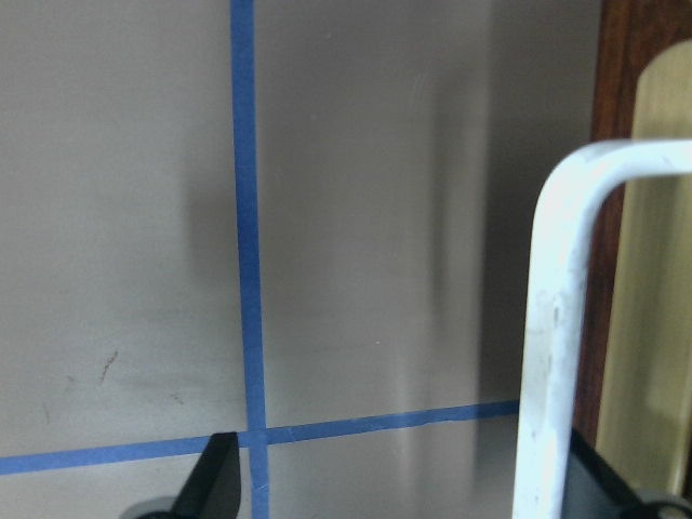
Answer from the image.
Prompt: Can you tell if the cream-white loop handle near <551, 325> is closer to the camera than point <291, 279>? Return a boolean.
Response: true

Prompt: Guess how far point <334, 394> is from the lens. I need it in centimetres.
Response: 28.5 centimetres or so.

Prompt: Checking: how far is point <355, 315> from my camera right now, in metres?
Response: Around 0.274 metres.

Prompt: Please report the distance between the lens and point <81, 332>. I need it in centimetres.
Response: I'd estimate 24.9 centimetres.

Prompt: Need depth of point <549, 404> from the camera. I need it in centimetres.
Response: I'd estimate 13.2 centimetres.

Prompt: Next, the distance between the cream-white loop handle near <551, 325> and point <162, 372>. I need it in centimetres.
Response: roughly 20.4 centimetres

